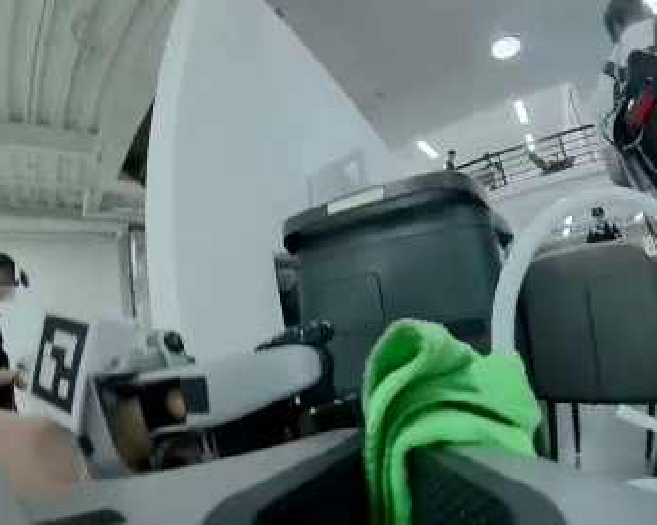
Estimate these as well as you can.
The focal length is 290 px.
quick q: the point at (285, 275) under 200cm from the cam? Yes or no?
Answer:
yes
Is the cloth at pixel (426, 415) in excess of 6.7cm from the lens? Yes or no?
Answer:
yes
Which is nearer to us in this shot, the point at (555, 425) or the point at (196, 325)? Tell me briefly.
Answer:
The point at (196, 325), it seems.
Using depth, how far is the cloth at pixel (426, 415) from the point at (134, 348)? Tell me briefly.
Answer:
Around 17.7cm.
What is the direct line distance between the point at (424, 248) and the point at (192, 176)? Tell me briefly.
Answer:
Around 50.1cm.
Is it the point at (134, 348) or the point at (424, 248) that's closer to the camera? Answer in a sentence.
Answer:
The point at (134, 348) is closest.
So how far is the point at (555, 425) from the point at (590, 168)? Tell me briefly.
Answer:
Just about 485.0cm.
